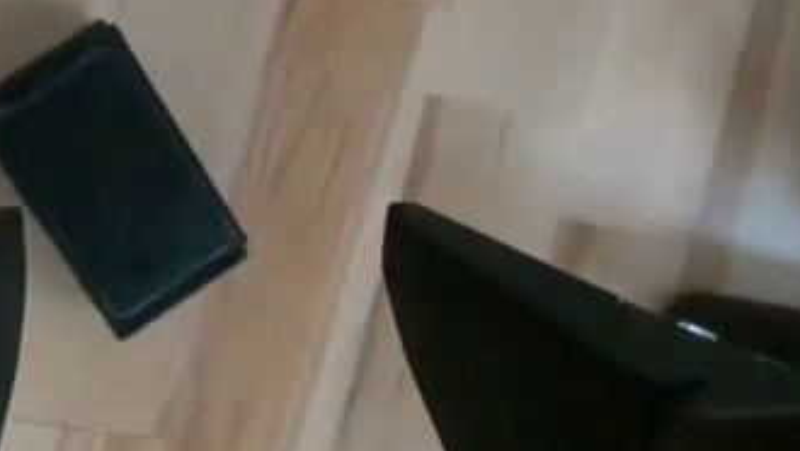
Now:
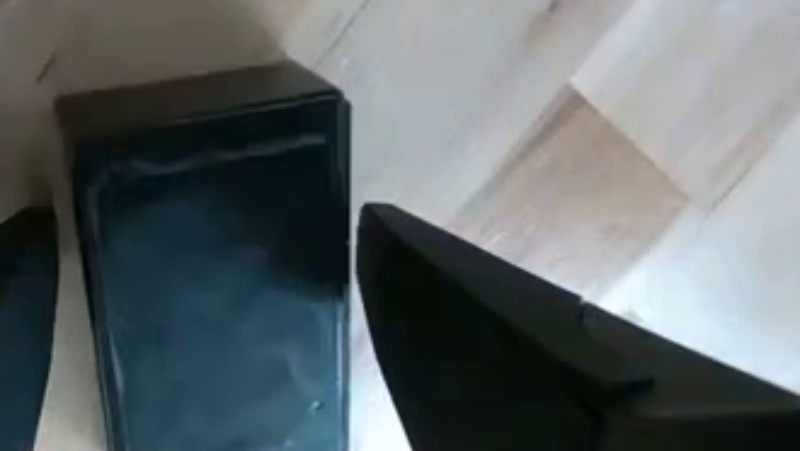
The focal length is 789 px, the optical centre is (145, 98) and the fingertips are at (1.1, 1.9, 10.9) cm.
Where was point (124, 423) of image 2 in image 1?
[83, 266]
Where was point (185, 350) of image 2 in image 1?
[92, 201]
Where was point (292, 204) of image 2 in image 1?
[105, 93]
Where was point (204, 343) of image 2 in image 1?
[100, 193]
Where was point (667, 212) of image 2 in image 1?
[415, 19]
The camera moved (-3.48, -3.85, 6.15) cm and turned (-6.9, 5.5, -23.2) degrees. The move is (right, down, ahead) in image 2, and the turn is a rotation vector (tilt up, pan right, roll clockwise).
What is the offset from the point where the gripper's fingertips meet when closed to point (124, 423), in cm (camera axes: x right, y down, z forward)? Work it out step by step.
In image 1: (83, 266)
Lens distortion: small
Without the rotation = (83, 266) rotated by (6.9, -5.5, 23.2) degrees = (-33, 120)
Disparity in y = 120 - 423 = -303 px
Pixels from centre = 120 - 98 = 22 px
Depth = (focal length * move down - pixels from centre * move ahead) / disparity = (789 * (-3.85) - 22 * 6.15) / (-303) = (-3037.65 - 135.3) / (-303) = -3172.95 / (-303) = 10.5 cm
Right of the camera = (x - centre x) * depth / focal length = (124 - 145) * 10.5 / 789 = -0.3 cm
Down from the camera = (y - centre y) * depth / focal length = (423 - 98) * 10.5 / 789 = 4.3 cm
From the fingertips = (right, down, depth) - fingertips = (-0.3, 4.3, 10.5) - (1.1, 1.9, 10.9) = (-1.4, 2.4, -0.4) cm
Would the fingertips close on that exact spot? no
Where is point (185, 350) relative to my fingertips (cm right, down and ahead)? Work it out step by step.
In image 1: (92, 201)
Lens distortion: small
Without the rotation = (92, 201) rotated by (6.9, -5.5, 23.2) degrees = (0, 64)
Disparity in y = 64 - 350 = -286 px
Pixels from centre = 64 - 98 = -34 px
Depth = (focal length * move down - pixels from centre * move ahead) / disparity = (789 * (-3.85) - (-34) * 6.15) / (-286) = (-3037.65 - (-209.1)) / (-286) = -2828.55 / (-286) = 9.9 cm
Right of the camera = (x - centre x) * depth / focal length = (185 - 145) * 9.9 / 789 = 0.5 cm
Down from the camera = (y - centre y) * depth / focal length = (350 - 98) * 9.9 / 789 = 3.2 cm
From the fingertips = (right, down, depth) - fingertips = (0.5, 3.2, 9.9) - (1.1, 1.9, 10.9) = (-0.6, 1.3, -1.0) cm
Would the fingertips close on that exact spot? yes
